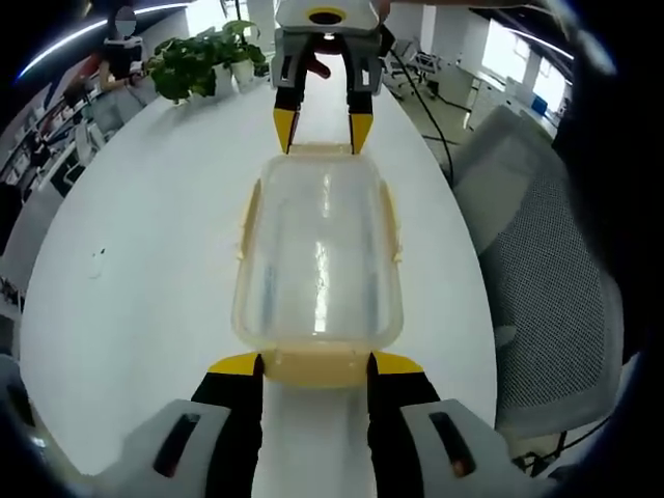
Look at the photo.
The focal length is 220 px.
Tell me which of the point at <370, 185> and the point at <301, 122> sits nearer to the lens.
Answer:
point at <370, 185>
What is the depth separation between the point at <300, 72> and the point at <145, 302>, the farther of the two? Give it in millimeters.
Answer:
53
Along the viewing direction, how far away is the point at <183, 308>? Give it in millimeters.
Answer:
205
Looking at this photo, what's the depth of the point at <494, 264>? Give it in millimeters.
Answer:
246
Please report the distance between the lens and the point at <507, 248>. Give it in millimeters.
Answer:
230
